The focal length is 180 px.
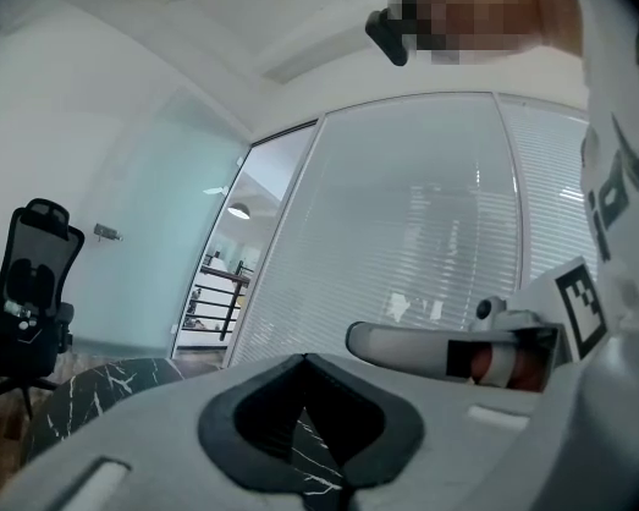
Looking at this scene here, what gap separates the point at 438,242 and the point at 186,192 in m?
1.74

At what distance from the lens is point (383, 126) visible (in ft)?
2.98

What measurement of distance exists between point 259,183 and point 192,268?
1241 millimetres

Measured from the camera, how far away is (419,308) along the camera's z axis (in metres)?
0.57

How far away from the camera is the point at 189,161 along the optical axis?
1.26 meters

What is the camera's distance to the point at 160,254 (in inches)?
47.33

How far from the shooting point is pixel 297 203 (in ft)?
3.33

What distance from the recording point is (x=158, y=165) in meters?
1.06

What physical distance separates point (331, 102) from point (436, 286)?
1487 millimetres

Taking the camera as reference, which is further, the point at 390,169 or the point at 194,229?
the point at 194,229

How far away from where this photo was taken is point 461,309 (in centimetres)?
50.5

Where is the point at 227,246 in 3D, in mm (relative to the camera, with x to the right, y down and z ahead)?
(-1738, -190, 3277)

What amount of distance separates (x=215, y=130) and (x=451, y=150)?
5.891 ft

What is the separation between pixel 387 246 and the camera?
696 mm

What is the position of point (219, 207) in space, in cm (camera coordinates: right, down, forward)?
(-93.1, -46.5, 157.3)

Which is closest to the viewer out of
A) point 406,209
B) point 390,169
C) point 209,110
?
point 406,209

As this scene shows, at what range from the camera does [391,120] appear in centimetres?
89.3

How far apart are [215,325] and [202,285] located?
1.910ft

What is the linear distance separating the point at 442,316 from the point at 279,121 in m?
2.09

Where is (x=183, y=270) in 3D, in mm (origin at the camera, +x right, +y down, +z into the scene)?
(-1194, 123, 1390)

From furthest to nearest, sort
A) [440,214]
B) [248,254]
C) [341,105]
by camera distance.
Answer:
[248,254] → [341,105] → [440,214]

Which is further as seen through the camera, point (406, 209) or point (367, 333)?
point (406, 209)

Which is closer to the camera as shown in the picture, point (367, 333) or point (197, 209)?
point (367, 333)
